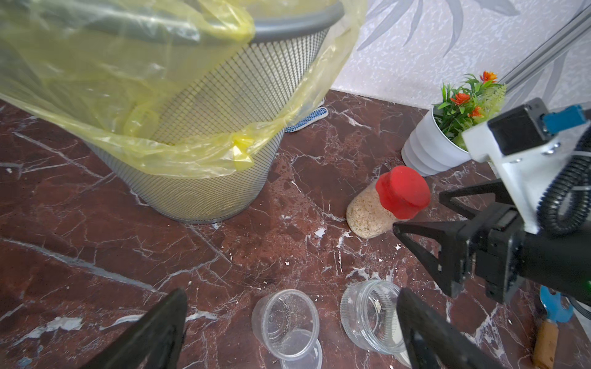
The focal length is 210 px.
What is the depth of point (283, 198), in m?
0.375
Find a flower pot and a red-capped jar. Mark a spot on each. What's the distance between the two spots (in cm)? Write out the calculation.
Flower pot: pixel (432, 154), depth ≈ 43.2 cm
Red-capped jar: pixel (397, 195), depth ≈ 27.7 cm
Gap across the image ≈ 16.6 cm
Depth gap = 43.2 - 27.7 = 15.5 cm
Straight-line distance = √(gap across the image² + depth gap²) = √(16.6² + 15.5²) = 22.7 cm
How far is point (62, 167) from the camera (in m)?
0.301
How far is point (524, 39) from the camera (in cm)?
52.3
